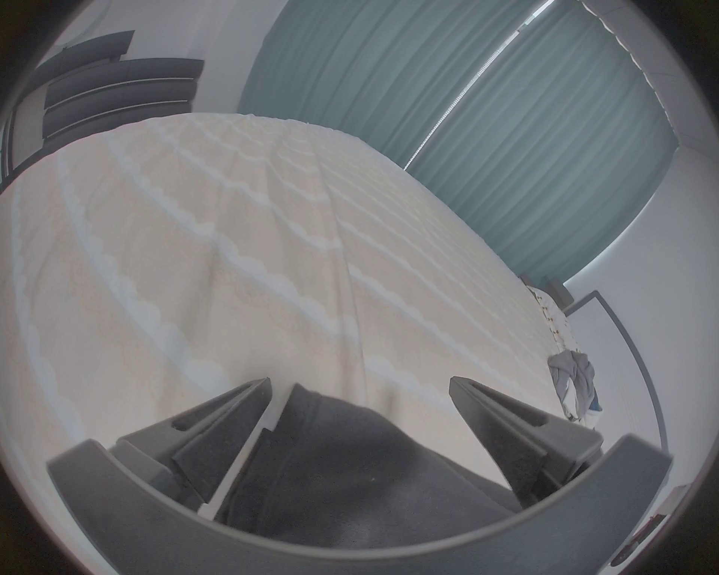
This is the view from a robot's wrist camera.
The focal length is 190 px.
The point at column 230, row 347 vs the point at column 404, row 304, which is nearer the lens?
Depth-wise, of the point at column 230, row 347 and the point at column 404, row 304, the nearer is the point at column 230, row 347.
Estimate how far from the lens the point at column 354, row 117 is.
From the look of it, the point at column 354, row 117 is 118.1 cm from the camera.
Depth-wise, the point at column 208, row 277 or the point at column 279, row 161: which comes first?
Comparing the point at column 208, row 277 and the point at column 279, row 161, the smaller distance from the camera belongs to the point at column 208, row 277.
Estimate the distance between the camera and the point at column 524, row 311.
The point at column 524, row 311 sits 58.7 cm from the camera.
Estimate the real-world distance between the point at column 208, row 277 and the point at column 524, row 311.
In the real scene, the point at column 208, row 277 and the point at column 524, row 311 are separated by 87.0 cm, point to point.
Range to the point at column 368, row 234?
Measured from the camera, the point at column 368, row 234 is 25.9 cm away.
Calculate the distance from the point at column 404, row 304 to the point at column 230, row 347.
Taking depth into account, the point at column 404, row 304 and the point at column 230, row 347 are 16.7 cm apart.
